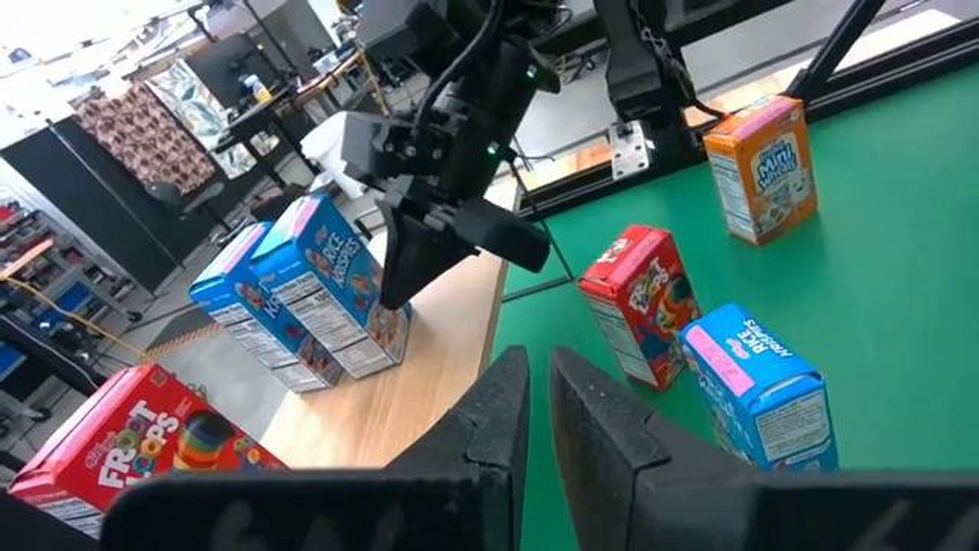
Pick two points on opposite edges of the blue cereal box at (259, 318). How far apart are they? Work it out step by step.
Real span ≈ 12.6 cm
Endpoints: (225, 248), (294, 390)
Span in the image = √((294 − 225)² + (390 − 248)²) = 158 px
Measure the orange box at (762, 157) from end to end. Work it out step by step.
Real span ≈ 12.9 cm
Endpoints: (748, 107), (784, 232)
Span in the image = √((784 − 748)² + (232 − 107)²) = 130 px
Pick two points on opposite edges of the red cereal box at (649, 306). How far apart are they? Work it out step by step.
Real span ≈ 8.0 cm
Endpoints: (603, 330), (690, 285)
Span in the image = √((690 − 603)² + (330 − 285)²) = 98 px
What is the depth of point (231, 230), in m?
4.72
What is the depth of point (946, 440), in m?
0.30
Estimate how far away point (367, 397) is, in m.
0.36
